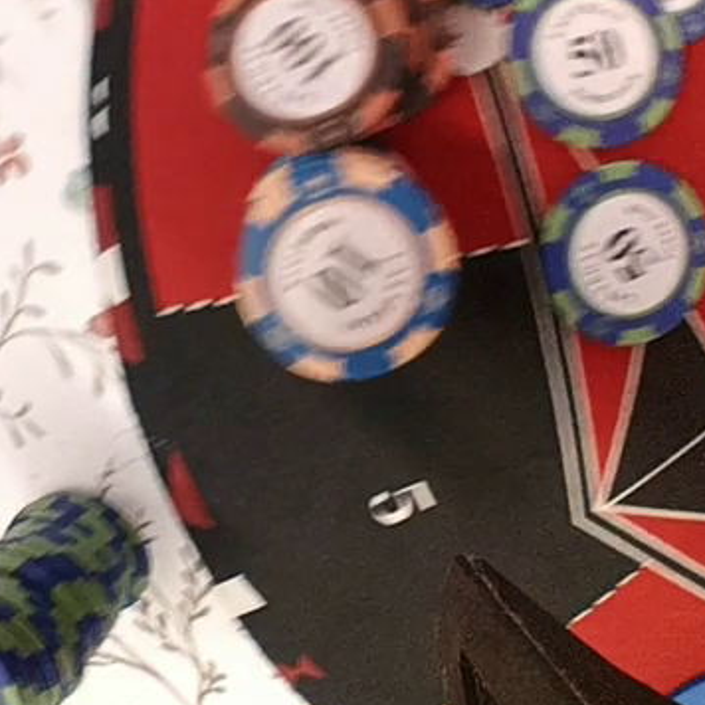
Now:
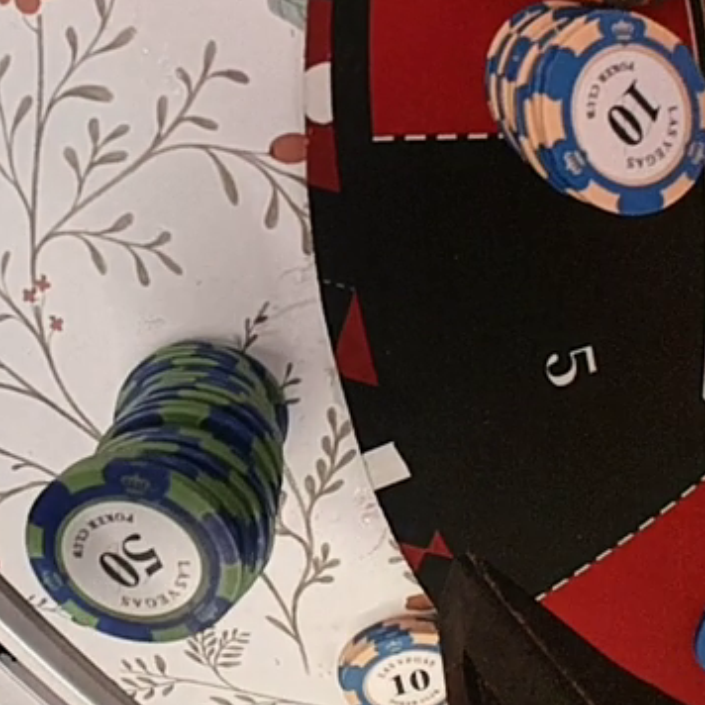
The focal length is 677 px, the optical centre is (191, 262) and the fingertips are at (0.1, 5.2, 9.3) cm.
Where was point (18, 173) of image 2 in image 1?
out of view
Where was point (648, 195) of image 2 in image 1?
[376, 355]
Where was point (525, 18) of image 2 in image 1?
[267, 174]
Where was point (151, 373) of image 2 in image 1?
[30, 520]
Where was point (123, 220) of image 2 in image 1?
out of view
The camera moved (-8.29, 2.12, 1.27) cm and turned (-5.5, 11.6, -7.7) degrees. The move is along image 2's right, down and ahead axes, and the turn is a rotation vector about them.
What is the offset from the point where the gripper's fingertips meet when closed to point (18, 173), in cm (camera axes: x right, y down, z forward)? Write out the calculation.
Same point in image 1: out of view, so can't triangulate
Depth ≈ 17.1 cm
Right of the camera = (x - centre x) · depth / focal length = (18 - 191) · 17.1 / 677 = -4.4 cm
Down from the camera = (y - centre y) · depth / focal length = (173 - 262) · 17.1 / 677 = -2.2 cm
Offset = (right, down, depth) - fingertips = (-4.4, -2.2, 17.1) - (0.1, 5.2, 9.3) = (-4.5, -7.4, 7.8) cm
Between the fingers? no
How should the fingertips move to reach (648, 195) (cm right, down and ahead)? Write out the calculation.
Same point in image 1: (376, 355)
Lens distortion: too large to triangulate
Depth ≈ 11.2 cm
Right of the camera ≈ 9.0 cm
Down from the camera ≈ -1.3 cm
Offset = (right, down, depth) - fingertips = (9.0, -1.3, 11.2) - (0.1, 5.2, 9.3) = (8.9, -6.5, 1.9) cm
Between the fingers? no
